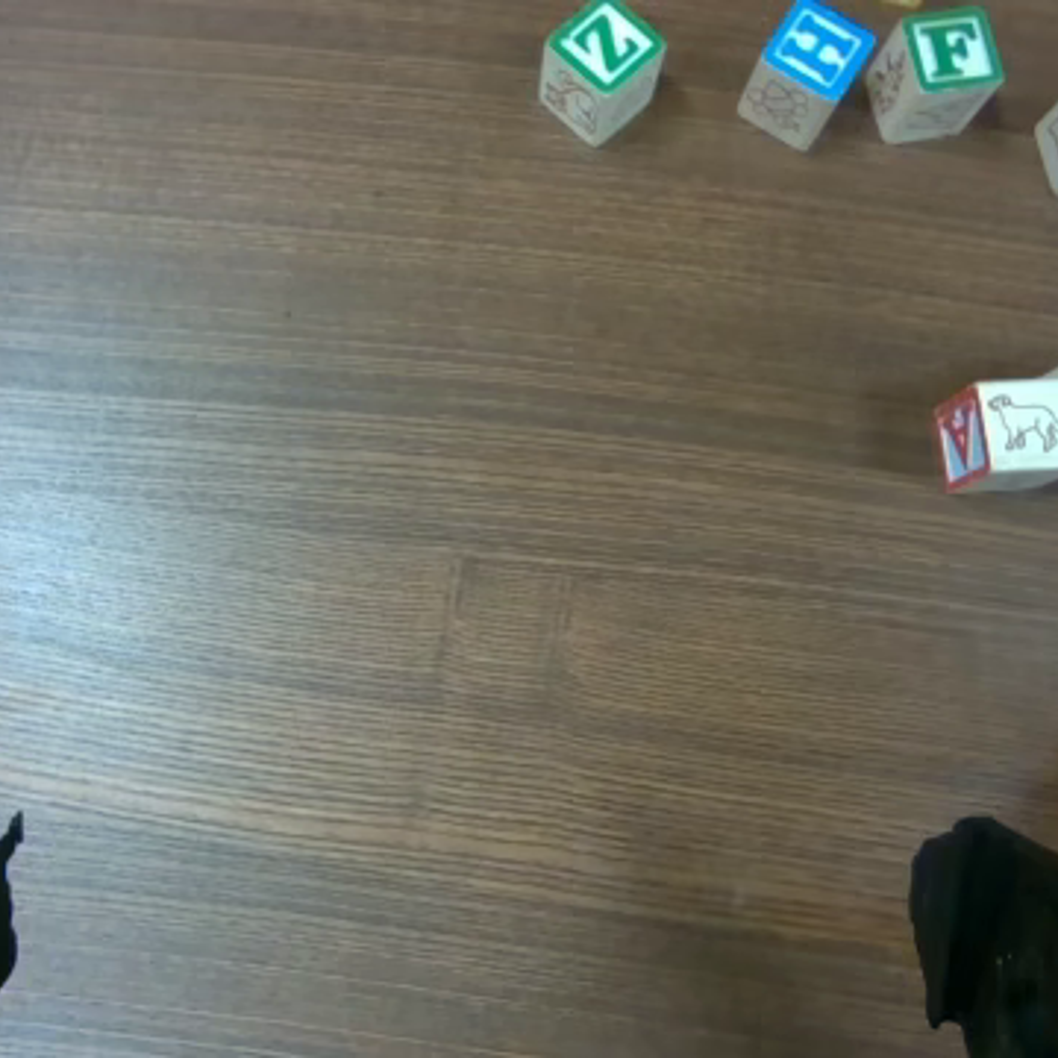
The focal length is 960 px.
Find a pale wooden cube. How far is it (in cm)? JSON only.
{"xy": [1012, 445], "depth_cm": 28.9}
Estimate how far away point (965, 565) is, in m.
0.312
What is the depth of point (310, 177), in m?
0.340
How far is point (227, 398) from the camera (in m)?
0.324
